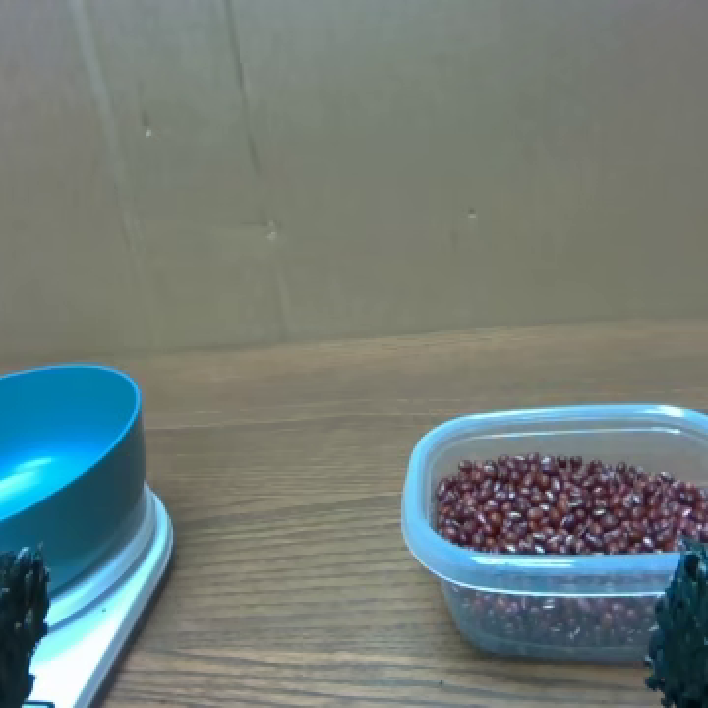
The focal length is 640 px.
jaw tip to the bright blue bowl at pixel column 0, row 471 distance - 37.9 cm
